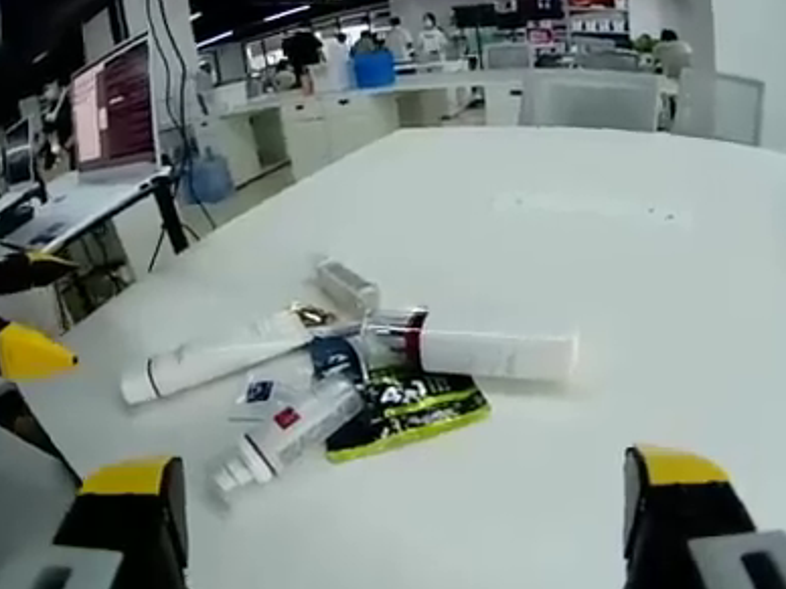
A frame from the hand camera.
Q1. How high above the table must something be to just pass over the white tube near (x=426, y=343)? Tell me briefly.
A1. It reaches 3.8 cm.

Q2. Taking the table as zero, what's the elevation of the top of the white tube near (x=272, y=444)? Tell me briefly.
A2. Its top is 3.3 cm up.

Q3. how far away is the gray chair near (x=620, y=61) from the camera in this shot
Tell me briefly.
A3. Approximately 330.7 cm.

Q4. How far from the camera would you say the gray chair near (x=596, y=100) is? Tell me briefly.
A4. About 113.5 cm.

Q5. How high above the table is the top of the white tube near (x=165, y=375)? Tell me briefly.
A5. Its top is 3.1 cm up.

